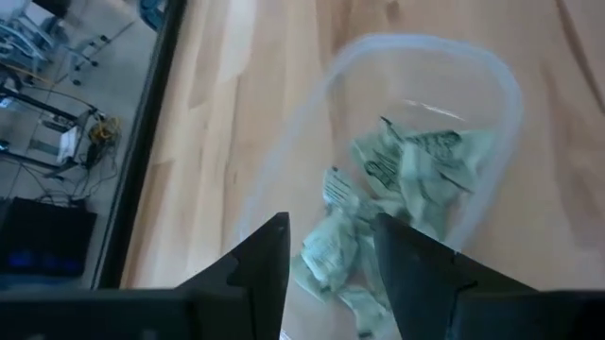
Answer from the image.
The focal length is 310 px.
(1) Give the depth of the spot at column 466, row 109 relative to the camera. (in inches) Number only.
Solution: 6
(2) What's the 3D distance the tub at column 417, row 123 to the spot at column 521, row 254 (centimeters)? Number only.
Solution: 8
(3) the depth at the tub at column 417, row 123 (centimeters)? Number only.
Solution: 17
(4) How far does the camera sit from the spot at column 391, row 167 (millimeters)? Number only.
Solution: 161
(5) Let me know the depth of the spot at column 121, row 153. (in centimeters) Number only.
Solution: 233
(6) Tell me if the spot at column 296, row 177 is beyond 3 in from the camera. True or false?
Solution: True
